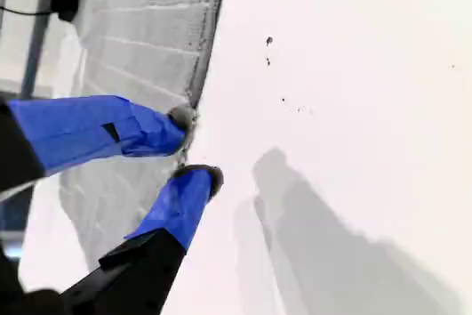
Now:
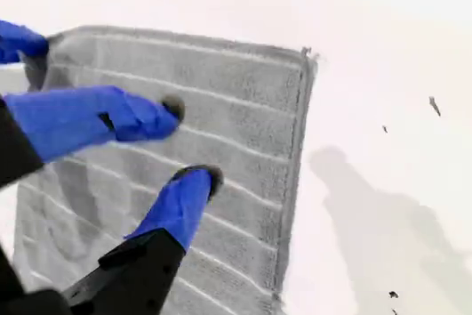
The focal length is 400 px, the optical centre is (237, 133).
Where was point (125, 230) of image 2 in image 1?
[103, 80]
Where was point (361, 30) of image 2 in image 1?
out of view
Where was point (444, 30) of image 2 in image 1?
out of view
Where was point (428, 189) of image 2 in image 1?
out of view
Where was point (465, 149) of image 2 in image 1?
out of view
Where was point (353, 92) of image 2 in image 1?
out of view
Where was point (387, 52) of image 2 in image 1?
out of view
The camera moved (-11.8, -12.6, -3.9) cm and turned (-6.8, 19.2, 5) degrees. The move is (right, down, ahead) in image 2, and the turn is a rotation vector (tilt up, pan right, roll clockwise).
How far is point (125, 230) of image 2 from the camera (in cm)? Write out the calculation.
In image 1: (103, 80)
Lens distortion: small
With the camera's turn undone = (103, 80) rotated by (6.8, -19.2, -5) degrees = (-86, 36)
Parallax in x = -86 - 125 = -211 px
Pixels from centre = -86 - 237 = -323 px
Depth = (focal length * move right - pixels from centre * move ahead) / parallax = (400 * (-11.8) - (-323) * (-3.9)) / (-211) = (-4720 - 1259.7) / (-211) = -5979.7 / (-211) = 28.3 cm
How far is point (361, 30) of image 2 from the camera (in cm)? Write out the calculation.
In image 1: out of view, so can't triangulate
Depth: about 17.9 cm
